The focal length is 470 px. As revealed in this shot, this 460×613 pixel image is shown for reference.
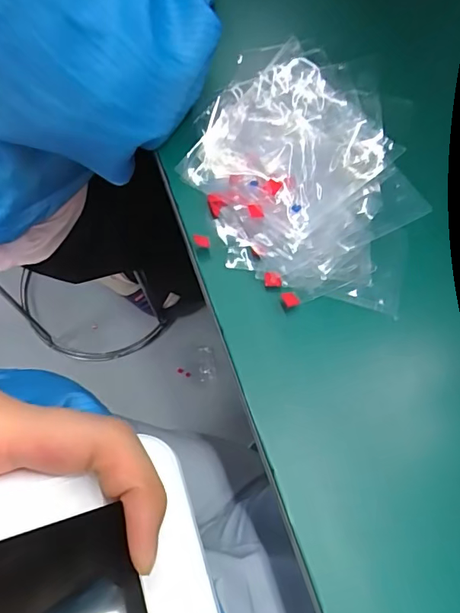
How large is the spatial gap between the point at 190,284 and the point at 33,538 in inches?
32.17

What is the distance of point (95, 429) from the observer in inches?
5.70

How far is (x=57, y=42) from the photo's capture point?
24.5 centimetres

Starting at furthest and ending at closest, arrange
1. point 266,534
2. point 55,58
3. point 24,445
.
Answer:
point 266,534
point 55,58
point 24,445

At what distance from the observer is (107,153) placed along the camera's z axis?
0.989 feet

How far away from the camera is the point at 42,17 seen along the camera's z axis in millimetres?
237

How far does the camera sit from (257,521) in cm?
34.7

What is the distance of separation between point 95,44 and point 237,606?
1.146 ft

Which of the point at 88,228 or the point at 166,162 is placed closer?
the point at 166,162

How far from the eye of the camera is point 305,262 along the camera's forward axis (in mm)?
274

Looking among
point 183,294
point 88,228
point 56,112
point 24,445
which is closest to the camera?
point 24,445

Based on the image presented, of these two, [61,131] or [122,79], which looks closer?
[122,79]

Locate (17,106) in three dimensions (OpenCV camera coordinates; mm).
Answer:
(-126, -119, 278)

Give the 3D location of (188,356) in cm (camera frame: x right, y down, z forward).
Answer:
(-9.4, 11.3, 106.4)

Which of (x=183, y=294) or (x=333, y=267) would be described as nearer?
(x=333, y=267)

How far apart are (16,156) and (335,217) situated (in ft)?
1.07

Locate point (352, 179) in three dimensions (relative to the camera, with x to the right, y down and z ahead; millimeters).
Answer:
(74, -77, 284)

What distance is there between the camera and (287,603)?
11.89 inches

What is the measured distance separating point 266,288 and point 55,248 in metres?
0.35

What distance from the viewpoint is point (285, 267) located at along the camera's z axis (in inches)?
10.75

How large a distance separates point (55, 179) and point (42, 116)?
21.7cm

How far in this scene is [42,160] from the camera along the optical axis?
0.47m
